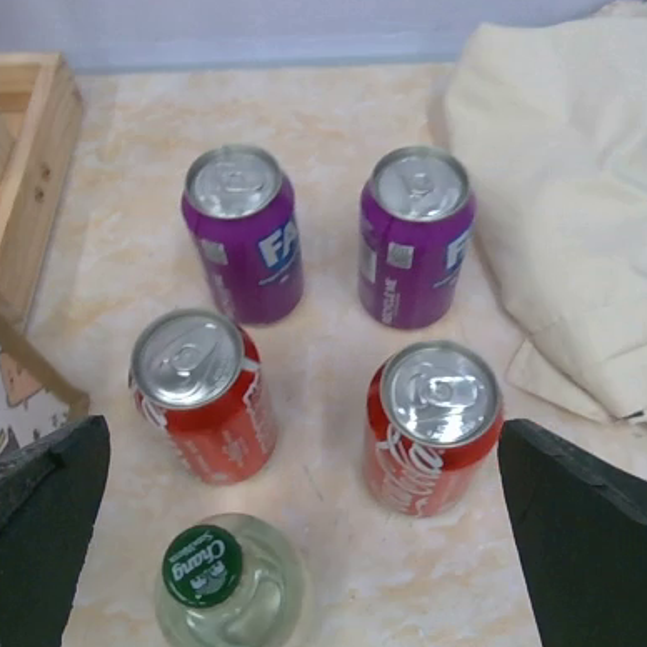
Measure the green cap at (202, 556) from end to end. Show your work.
True span ~ 2.6 cm
Edge pixels: (202, 524), (202, 607)
Apparent span = 607 - 524 = 83 px
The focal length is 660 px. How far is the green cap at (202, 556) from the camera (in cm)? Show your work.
Distance = focal length * true span / apparent span = 660 * 2.6 / 83 = 20.7 cm
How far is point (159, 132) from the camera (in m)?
0.539
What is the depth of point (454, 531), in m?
0.379
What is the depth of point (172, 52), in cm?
59.0
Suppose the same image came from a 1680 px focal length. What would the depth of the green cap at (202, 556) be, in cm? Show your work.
Distance = focal length * true span / apparent span = 1680 * 2.6 / 83 = 52.6 cm
